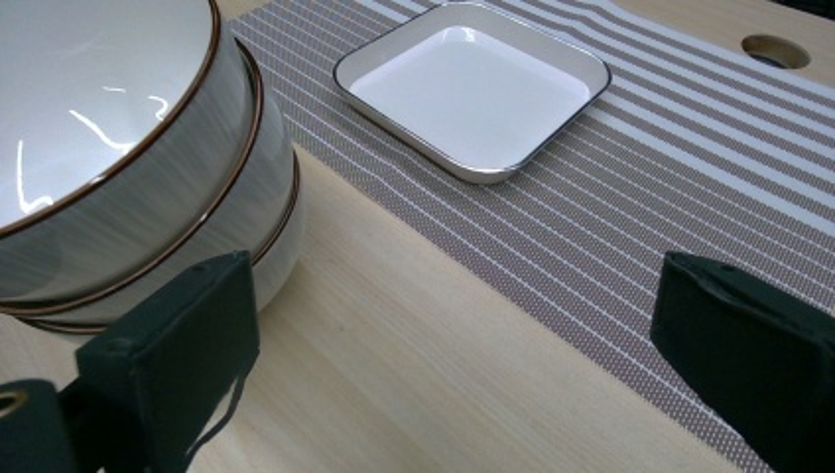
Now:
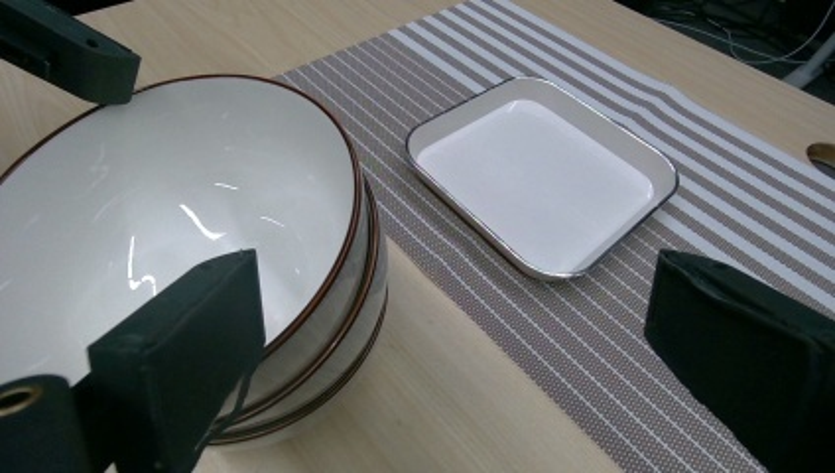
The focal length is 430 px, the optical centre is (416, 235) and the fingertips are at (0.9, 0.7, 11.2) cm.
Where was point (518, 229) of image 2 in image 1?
[453, 140]
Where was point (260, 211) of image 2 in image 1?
[158, 114]
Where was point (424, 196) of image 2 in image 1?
[359, 123]
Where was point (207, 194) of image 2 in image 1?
[98, 99]
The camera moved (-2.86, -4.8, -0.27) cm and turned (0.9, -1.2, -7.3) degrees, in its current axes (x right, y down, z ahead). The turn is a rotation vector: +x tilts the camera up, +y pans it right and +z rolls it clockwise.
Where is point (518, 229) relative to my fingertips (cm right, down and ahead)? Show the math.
In image 1: (453, 140)
Lens distortion: small
Corrected for the turn = (453, 140) rotated by (-0.9, 1.2, 7.3) degrees = (473, 153)
Disparity in y = 153 - 229 = -76 px
Pixels from centre = 153 - 235 = -82 px
Depth = (focal length * move down - pixels from centre * move ahead) / disparity = (430 * (-4.8) - (-82) * (-0.27)) / (-76) = (-2064 - 22.14) / (-76) = -2086.14 / (-76) = 27.4 cm
Right of the camera = (x - centre x) * depth / focal length = (518 - 416) * 27.4 / 430 = 6.5 cm
Down from the camera = (y - centre y) * depth / focal length = (229 - 235) * 27.4 / 430 = -0.4 cm
Offset = (right, down, depth) - fingertips = (6.5, -0.4, 27.4) - (0.9, 0.7, 11.2) = (5.6, -1.1, 16.2) cm
If I closed now, would that point be between the fingertips? no
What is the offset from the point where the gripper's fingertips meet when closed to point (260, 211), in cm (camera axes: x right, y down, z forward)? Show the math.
In image 1: (158, 114)
Lens distortion: small
Corrected for the turn = (158, 114) rotated by (-0.9, 1.2, 7.3) degrees = (188, 92)
Disparity in y = 92 - 211 = -119 px
Pixels from centre = 92 - 235 = -143 px
Depth = (focal length * move down - pixels from centre * move ahead) / disparity = (430 * (-4.8) - (-143) * (-0.27)) / (-119) = (-2064 - 38.61) / (-119) = -2102.61 / (-119) = 17.7 cm
Right of the camera = (x - centre x) * depth / focal length = (260 - 416) * 17.7 / 430 = -6.4 cm
Down from the camera = (y - centre y) * depth / focal length = (211 - 235) * 17.7 / 430 = -1.0 cm
Offset = (right, down, depth) - fingertips = (-6.4, -1.0, 17.7) - (0.9, 0.7, 11.2) = (-7.3, -1.7, 6.5) cm
If I closed now, would that point be between the fingertips? no
